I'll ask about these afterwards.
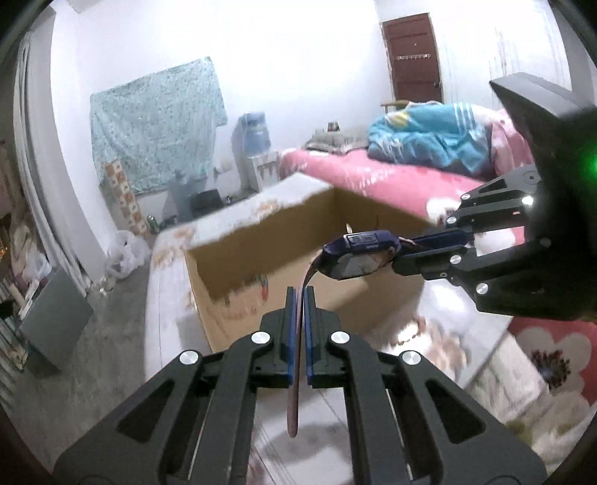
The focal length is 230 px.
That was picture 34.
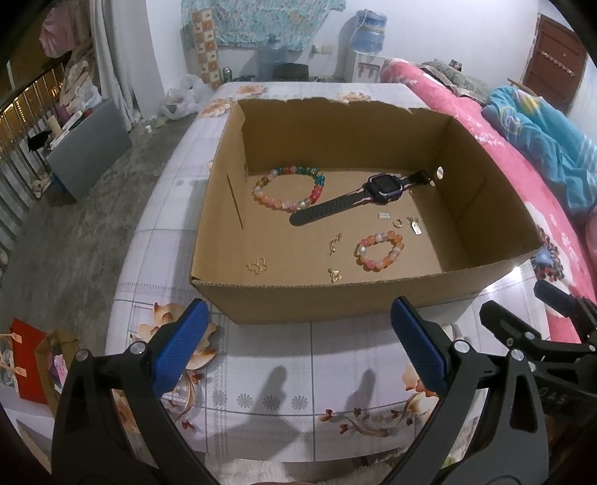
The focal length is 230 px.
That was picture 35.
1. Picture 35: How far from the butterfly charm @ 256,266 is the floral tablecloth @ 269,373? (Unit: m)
0.112 metres
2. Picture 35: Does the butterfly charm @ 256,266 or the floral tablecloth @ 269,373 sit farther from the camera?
the butterfly charm
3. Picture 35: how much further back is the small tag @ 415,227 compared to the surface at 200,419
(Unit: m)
0.121 metres
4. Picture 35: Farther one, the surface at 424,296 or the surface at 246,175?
the surface at 246,175
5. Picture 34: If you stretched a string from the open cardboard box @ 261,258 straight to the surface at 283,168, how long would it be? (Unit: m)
0.729 metres
